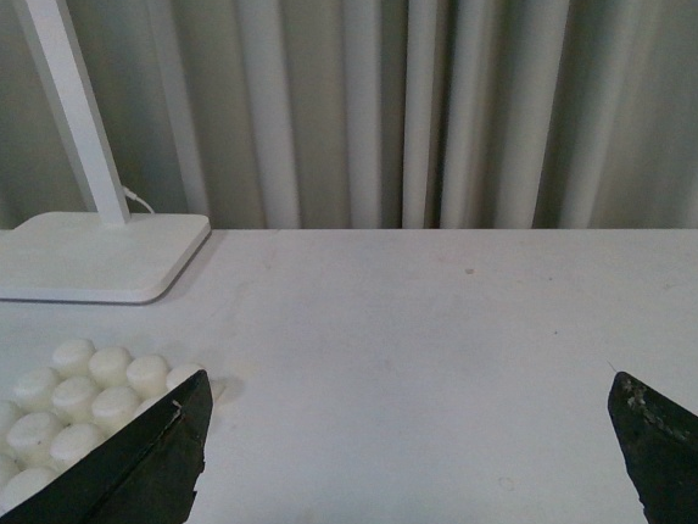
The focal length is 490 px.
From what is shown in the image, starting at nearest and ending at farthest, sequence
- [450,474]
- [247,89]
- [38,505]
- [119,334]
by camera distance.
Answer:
1. [38,505]
2. [450,474]
3. [119,334]
4. [247,89]

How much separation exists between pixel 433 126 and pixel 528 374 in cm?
29.6

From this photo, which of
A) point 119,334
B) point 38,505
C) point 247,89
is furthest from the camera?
point 247,89

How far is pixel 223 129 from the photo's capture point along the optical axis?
56.7 centimetres

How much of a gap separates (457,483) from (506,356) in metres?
0.12

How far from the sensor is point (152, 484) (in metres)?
0.08

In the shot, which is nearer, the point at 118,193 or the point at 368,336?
the point at 368,336

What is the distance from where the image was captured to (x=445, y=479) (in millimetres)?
274

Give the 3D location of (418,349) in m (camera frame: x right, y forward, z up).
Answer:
(0.054, 0.375, -0.068)

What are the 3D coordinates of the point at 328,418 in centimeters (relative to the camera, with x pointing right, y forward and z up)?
(-1.4, 31.8, -10.3)

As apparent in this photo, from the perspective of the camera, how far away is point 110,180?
524 mm

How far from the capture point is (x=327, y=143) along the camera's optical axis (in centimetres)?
55.9

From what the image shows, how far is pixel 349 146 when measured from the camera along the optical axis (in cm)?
55.2

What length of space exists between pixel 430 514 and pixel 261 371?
0.530 ft

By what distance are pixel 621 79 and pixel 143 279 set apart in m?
0.50

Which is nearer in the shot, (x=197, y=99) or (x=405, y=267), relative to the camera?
(x=405, y=267)

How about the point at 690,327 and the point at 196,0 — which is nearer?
the point at 690,327

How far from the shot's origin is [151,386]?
320 millimetres

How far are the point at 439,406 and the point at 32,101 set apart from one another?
564 millimetres

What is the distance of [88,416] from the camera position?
0.999 ft

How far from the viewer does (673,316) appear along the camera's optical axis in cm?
39.7

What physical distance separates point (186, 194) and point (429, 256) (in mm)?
303

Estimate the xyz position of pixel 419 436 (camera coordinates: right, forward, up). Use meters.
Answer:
(0.045, 0.301, -0.110)
